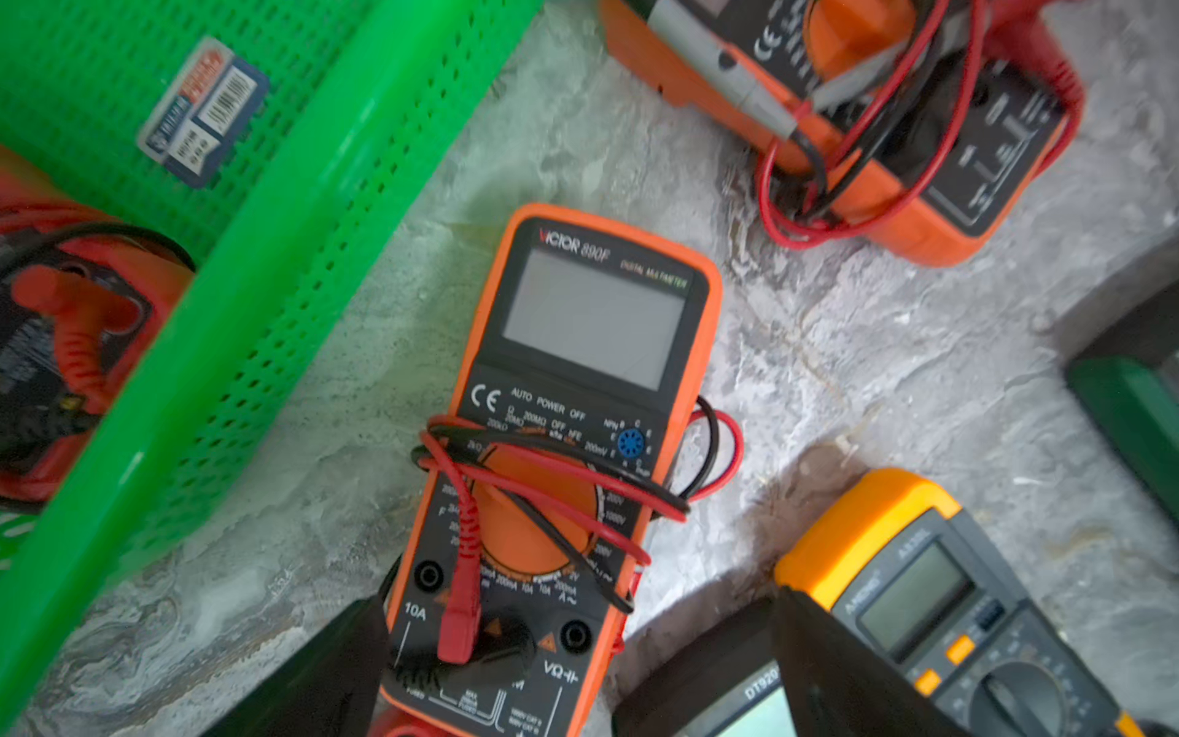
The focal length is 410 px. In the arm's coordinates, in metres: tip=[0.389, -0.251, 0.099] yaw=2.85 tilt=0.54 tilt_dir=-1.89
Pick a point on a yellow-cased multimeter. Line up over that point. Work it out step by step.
Yellow-cased multimeter: at (920, 594)
Where the gripper would land: (578, 560)
Gap right in the picture ≈ 0.124 m
Gap up in the picture ≈ -0.020 m
Picture right, in the arm's axes = (cos(yaw), sin(yaw)) = (cos(2.85), sin(2.85)) = (-0.958, 0.287)
Picture up, in the arm's axes = (-sin(yaw), cos(yaw)) = (-0.287, -0.958)
Move = gap right × picture right + gap up × picture up = 0.124 × (-0.958, 0.287) + (-0.020) × (-0.287, -0.958) = (-0.113, 0.055) m
Goal = tip + move = (0.389, -0.251) + (-0.113, 0.055) = (0.276, -0.196) m
Length of the move = √((-0.113)² + 0.055²) = 0.126 m
Lined up already (within 0.02 m)? 0.126 ≥ 0.02, so no
